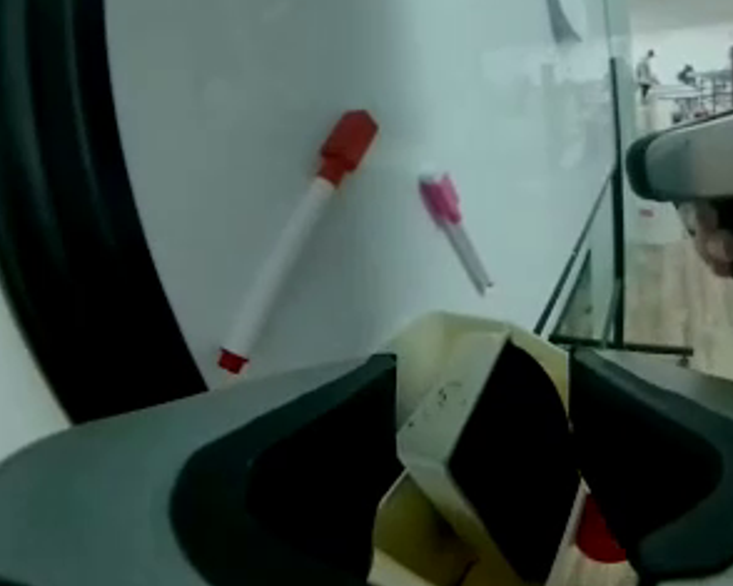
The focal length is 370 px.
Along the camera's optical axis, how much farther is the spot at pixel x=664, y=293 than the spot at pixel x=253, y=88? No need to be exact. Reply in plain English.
The depth of the spot at pixel x=664, y=293 minus the depth of the spot at pixel x=253, y=88 comes out to 1.72 meters.
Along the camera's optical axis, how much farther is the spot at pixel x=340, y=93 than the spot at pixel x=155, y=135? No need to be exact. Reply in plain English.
The depth of the spot at pixel x=340, y=93 minus the depth of the spot at pixel x=155, y=135 comes out to 0.04 meters.
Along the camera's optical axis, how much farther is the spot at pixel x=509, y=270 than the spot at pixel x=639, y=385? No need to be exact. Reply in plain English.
The depth of the spot at pixel x=509, y=270 minus the depth of the spot at pixel x=639, y=385 comes out to 0.25 meters.
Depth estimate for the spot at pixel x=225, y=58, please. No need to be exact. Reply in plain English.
From where the picture was taken, the spot at pixel x=225, y=58 is about 0.11 meters away.
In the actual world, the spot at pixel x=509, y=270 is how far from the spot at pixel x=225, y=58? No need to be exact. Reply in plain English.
distance from the spot at pixel x=509, y=270 to the spot at pixel x=225, y=58 is roughly 0.27 meters
